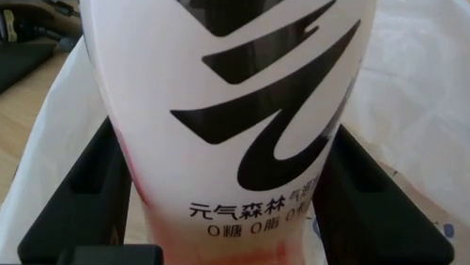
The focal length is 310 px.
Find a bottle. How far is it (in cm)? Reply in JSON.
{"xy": [228, 23], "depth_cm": 5.2}
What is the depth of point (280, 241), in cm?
8.6
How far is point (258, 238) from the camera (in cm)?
8.0
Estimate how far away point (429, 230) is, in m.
0.07
